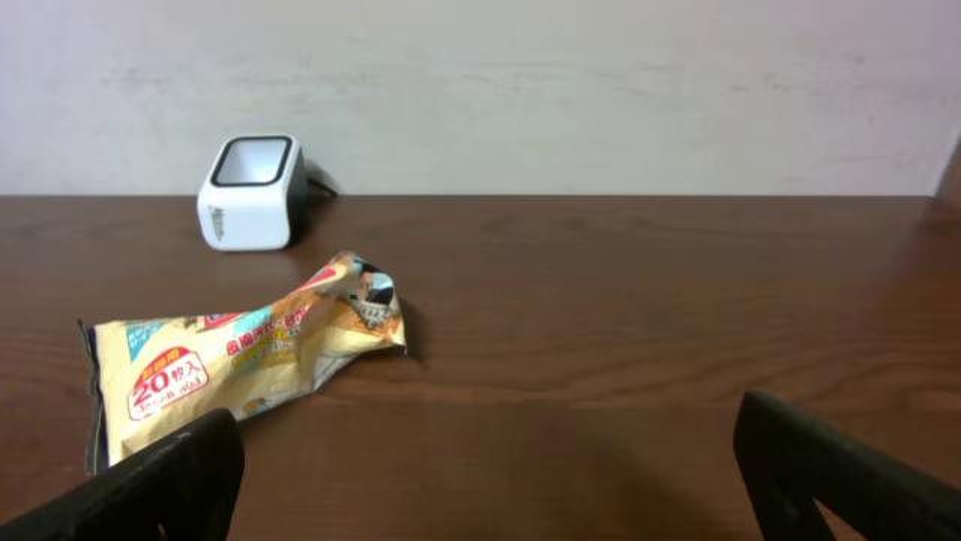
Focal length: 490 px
Question: What is the Euclidean distance from the gripper fingertips to the snack bag near column 182, row 367 (m)?
Answer: 0.220 metres

